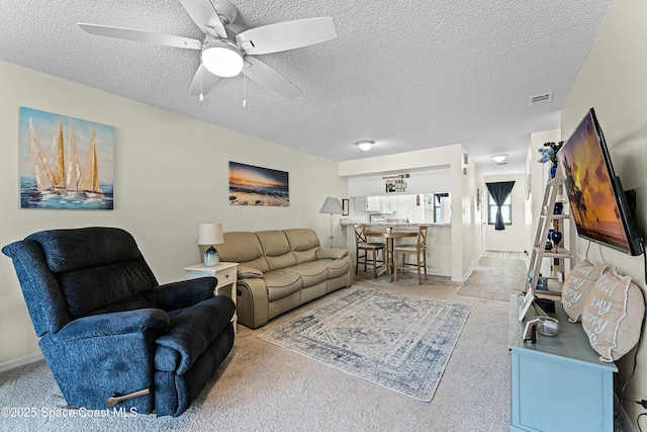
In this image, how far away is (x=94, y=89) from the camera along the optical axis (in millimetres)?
2600

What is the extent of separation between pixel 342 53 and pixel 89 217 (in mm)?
2657

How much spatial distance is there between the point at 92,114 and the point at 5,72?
1.84 feet

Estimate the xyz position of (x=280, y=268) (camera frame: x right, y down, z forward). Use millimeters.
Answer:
(-616, 754, 3965)

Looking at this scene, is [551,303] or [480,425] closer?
[480,425]

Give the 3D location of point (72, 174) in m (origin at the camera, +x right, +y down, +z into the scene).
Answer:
(-2.22, -0.37, 2.44)

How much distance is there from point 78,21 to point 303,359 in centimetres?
280

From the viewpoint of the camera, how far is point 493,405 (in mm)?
1718

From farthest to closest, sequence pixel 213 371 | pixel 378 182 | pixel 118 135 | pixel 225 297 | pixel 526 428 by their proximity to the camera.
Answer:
pixel 378 182 → pixel 118 135 → pixel 225 297 → pixel 213 371 → pixel 526 428

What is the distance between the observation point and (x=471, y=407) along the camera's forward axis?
67.1 inches

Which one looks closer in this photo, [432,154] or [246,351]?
[246,351]

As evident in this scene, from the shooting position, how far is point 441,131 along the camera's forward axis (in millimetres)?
3916

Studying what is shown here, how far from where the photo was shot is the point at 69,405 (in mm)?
1671

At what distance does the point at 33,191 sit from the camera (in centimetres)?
226

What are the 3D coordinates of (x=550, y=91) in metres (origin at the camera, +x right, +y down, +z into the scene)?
(2.19, -1.20, 2.67)

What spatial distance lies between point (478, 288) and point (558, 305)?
8.25 ft

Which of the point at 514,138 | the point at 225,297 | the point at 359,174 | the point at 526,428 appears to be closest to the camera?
the point at 526,428

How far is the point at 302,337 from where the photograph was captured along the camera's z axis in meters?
2.68

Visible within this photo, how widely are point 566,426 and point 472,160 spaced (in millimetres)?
5518

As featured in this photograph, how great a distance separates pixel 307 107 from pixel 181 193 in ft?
5.87

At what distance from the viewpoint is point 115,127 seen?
2.74 meters

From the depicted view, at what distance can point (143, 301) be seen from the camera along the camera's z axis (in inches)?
84.4
